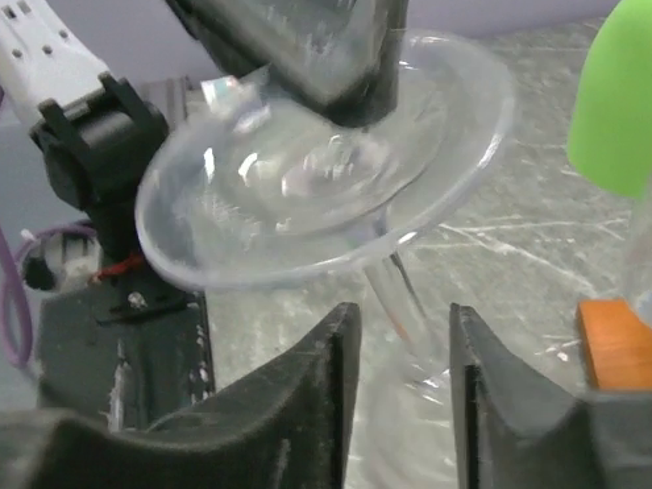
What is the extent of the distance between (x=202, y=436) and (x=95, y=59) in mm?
448

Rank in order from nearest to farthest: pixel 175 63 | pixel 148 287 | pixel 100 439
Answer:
pixel 100 439, pixel 148 287, pixel 175 63

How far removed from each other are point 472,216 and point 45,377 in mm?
374

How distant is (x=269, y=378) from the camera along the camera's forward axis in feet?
0.314

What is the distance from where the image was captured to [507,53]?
0.748 meters

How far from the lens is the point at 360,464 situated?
38.0 cm

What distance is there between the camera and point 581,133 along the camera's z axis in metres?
0.290

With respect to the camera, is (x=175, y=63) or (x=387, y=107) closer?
(x=387, y=107)

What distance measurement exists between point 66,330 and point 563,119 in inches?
21.20

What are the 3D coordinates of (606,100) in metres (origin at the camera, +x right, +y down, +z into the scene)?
(0.139, -0.072, 0.264)

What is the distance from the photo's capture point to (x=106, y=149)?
0.451 m

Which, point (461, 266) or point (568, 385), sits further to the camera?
point (461, 266)

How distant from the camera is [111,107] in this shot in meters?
0.458

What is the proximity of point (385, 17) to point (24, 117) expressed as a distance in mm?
402

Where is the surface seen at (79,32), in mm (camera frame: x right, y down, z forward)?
(-280, -246, 720)

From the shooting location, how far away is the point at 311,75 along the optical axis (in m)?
0.112

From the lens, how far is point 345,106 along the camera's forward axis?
0.109 metres

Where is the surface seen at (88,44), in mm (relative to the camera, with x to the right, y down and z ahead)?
(-274, -236, 731)

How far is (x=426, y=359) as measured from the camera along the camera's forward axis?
42.9 centimetres

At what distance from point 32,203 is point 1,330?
16.4cm

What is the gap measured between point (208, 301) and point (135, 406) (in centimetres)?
10.4

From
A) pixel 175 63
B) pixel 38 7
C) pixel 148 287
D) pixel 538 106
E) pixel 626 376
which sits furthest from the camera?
pixel 175 63

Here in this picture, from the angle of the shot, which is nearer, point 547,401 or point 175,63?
point 547,401
